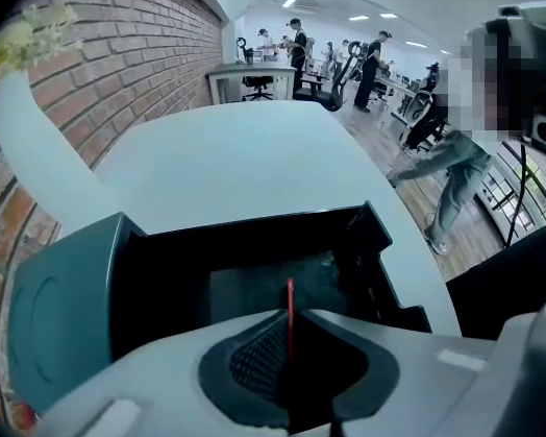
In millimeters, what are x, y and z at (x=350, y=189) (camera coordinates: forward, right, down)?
(208, 110, -44)

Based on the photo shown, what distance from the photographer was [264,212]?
0.184 m

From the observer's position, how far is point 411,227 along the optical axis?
171 mm

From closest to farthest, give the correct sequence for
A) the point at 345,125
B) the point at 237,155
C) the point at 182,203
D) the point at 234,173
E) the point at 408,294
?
the point at 408,294
the point at 182,203
the point at 234,173
the point at 237,155
the point at 345,125

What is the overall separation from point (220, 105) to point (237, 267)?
1.529 feet

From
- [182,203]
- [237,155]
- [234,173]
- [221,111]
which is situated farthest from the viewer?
[221,111]

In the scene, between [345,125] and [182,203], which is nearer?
[182,203]

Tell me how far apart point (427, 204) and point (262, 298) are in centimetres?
206.1

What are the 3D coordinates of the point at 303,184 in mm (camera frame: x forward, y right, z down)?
(211, 42, -48)

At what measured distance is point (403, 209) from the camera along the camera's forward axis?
191mm

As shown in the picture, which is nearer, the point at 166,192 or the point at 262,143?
the point at 166,192

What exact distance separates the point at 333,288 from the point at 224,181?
191mm

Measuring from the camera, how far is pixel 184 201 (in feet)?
0.641

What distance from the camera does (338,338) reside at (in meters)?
0.059

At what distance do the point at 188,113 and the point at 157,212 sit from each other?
369 mm

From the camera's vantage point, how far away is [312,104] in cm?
41.3

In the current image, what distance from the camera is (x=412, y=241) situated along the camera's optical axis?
158 mm

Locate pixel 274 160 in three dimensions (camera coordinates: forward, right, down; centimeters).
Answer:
(24.3, 0.2, -9.2)

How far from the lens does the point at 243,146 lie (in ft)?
0.873

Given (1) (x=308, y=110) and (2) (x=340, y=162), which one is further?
(1) (x=308, y=110)

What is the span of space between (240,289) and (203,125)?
0.359 meters

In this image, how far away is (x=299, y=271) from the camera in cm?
15.5
